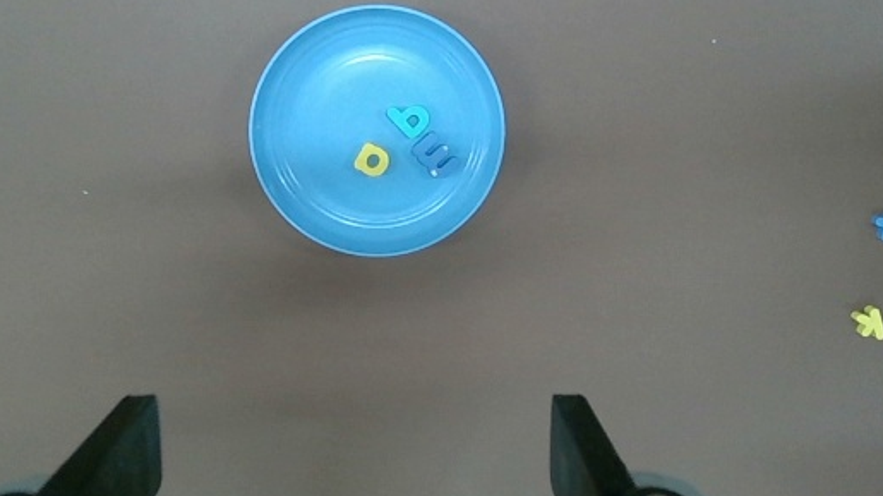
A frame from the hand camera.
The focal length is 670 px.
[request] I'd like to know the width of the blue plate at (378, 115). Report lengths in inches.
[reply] 7.8
